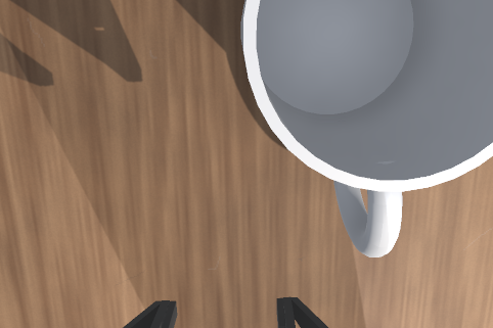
Along the viewing direction, how far away is the mug?
1) 0.213 m
2) 0.118 m
1)
Along the viewing direction, how far away is the spot at pixel (59, 206)?
1) 1.788 m
2) 0.903 m
3) 0.230 m
4) 0.456 m
3)
How much do the fingers need to go left or right to get in line with the mug?
1) 0.071 m to the right
2) 0.071 m to the left
1)
Relative to the gripper, is the spot at pixel (59, 206) on the left?
1) Yes
2) No
1)
